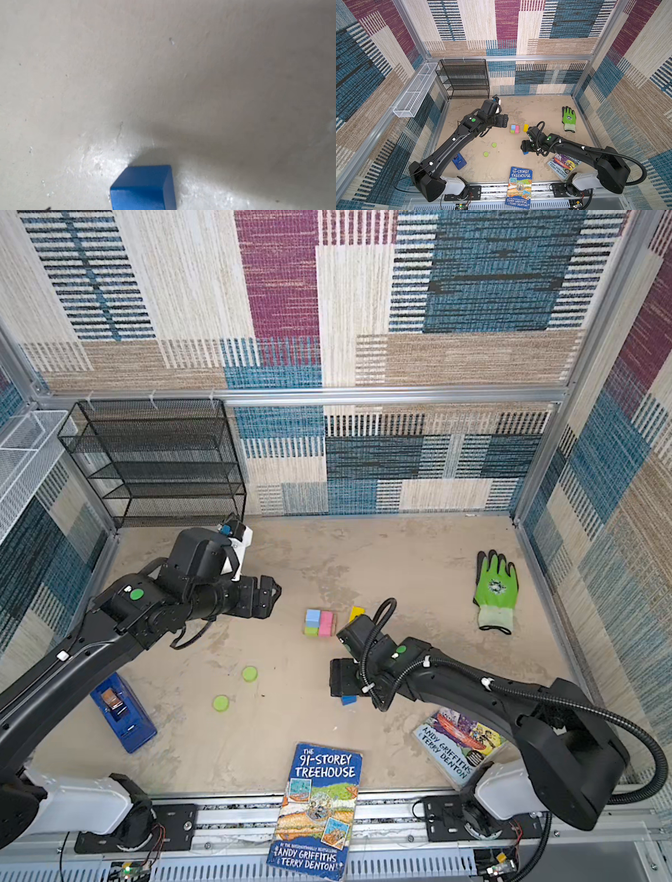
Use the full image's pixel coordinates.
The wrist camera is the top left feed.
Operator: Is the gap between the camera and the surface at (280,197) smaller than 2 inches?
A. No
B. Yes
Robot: A
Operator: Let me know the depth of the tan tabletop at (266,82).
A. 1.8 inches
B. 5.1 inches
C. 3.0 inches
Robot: B
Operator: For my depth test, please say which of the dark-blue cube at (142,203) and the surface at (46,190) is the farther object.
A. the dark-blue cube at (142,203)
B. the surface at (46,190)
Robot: B
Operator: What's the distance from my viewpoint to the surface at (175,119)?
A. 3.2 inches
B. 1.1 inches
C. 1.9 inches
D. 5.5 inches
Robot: D
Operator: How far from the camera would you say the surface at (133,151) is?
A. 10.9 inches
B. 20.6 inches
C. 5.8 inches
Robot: C
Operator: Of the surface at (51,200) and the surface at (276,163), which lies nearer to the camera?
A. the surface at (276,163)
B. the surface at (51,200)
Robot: A
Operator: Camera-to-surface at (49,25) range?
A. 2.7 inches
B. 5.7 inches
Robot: B
